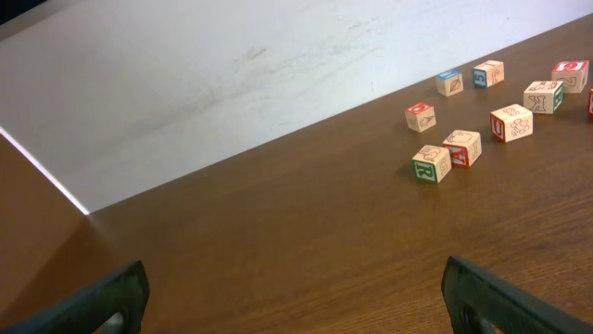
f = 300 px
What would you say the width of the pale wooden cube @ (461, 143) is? roughly 4.3 cm
